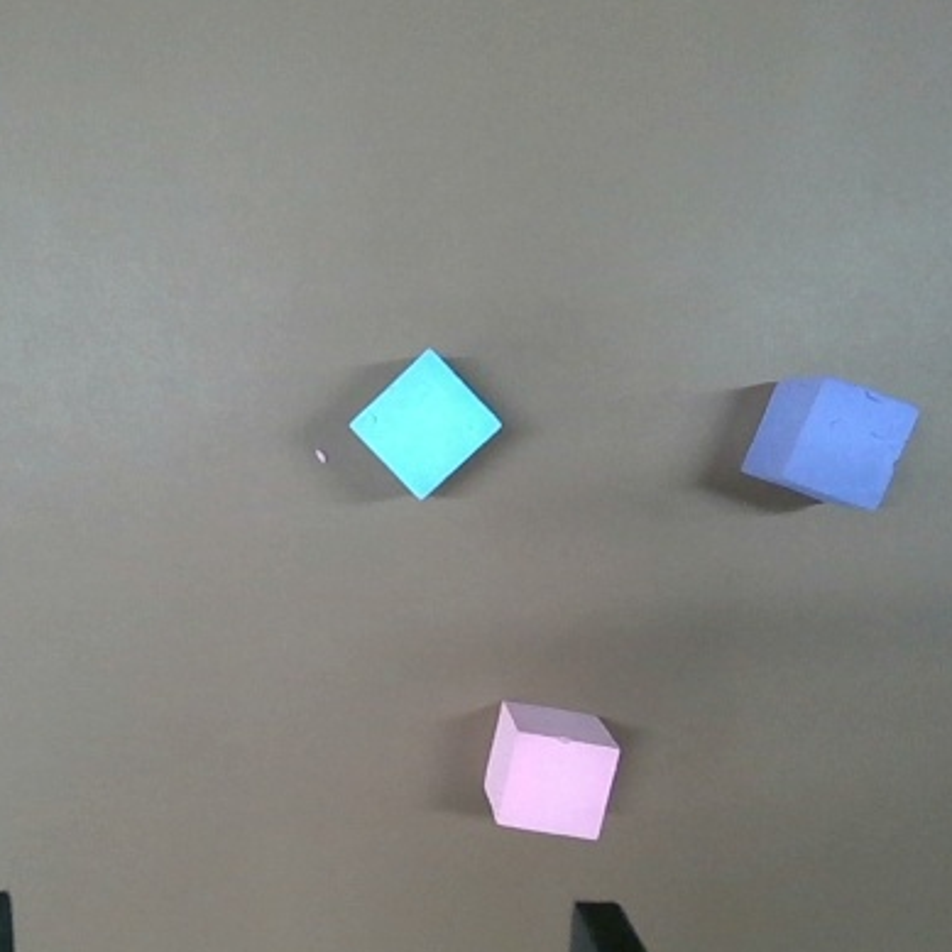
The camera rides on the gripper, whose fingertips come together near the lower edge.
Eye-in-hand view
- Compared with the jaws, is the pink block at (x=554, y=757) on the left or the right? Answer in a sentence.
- I'd say right.
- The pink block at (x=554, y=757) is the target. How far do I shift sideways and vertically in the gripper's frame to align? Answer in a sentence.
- The gripper should go 129 millimetres right and 71 millimetres down.
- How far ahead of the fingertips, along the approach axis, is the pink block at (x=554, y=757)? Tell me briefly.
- 392 millimetres from the fingertips.
